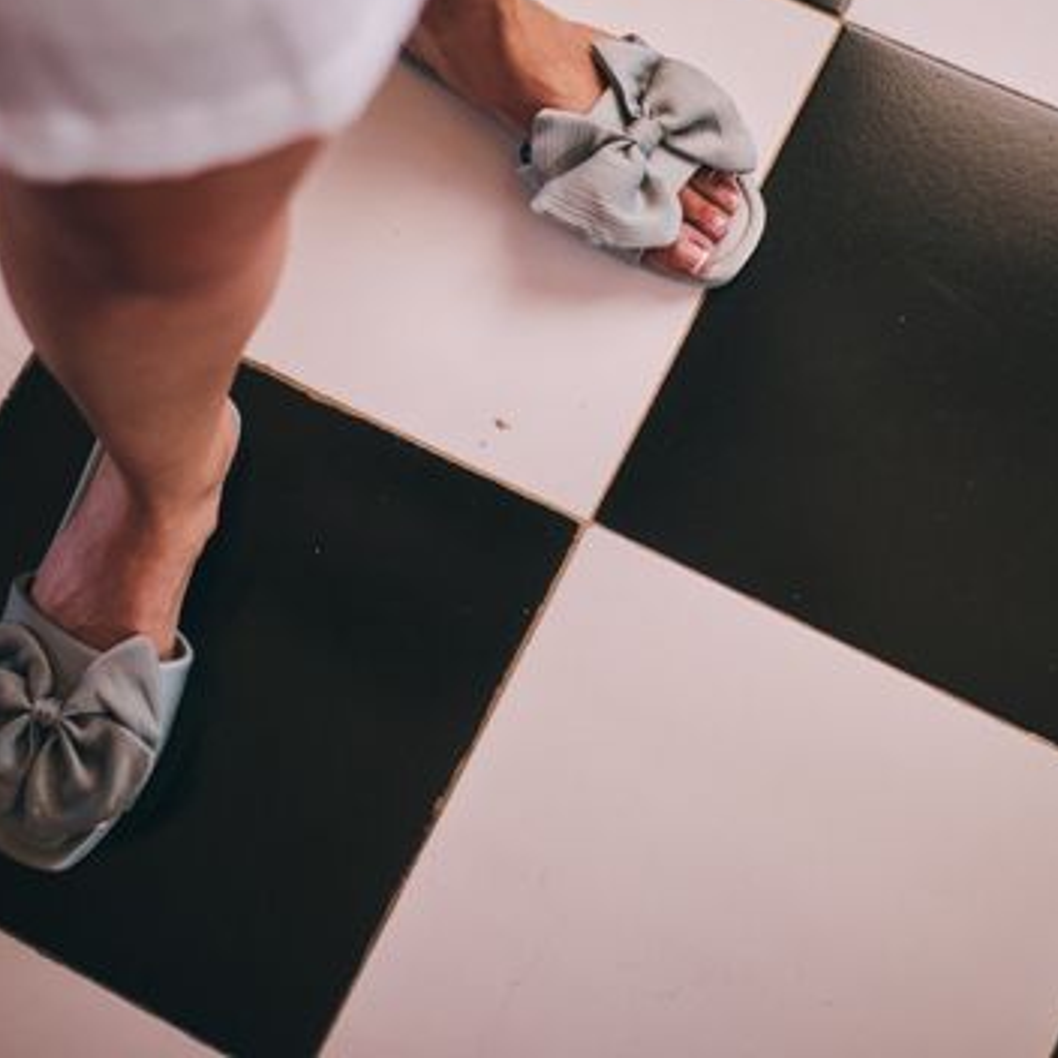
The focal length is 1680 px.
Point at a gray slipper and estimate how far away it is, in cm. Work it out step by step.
Pixel: (58, 722)
Endpoints: (28, 861), (232, 404)
Size in pixels = sqrt((232 - 28)**2 + (861 - 404)**2) = 500 px
Physical size ~ 22.7 cm
Distance from the camera = focal length * physical size / size in pixels = 1680 * 22.7 / 500 = 76.3 cm
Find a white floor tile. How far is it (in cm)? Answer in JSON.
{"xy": [500, 272], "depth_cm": 86.8}
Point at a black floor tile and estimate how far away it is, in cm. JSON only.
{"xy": [999, 404], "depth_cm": 85.0}
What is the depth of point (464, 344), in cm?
85.7
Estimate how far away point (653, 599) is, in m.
0.82
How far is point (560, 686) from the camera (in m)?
0.81
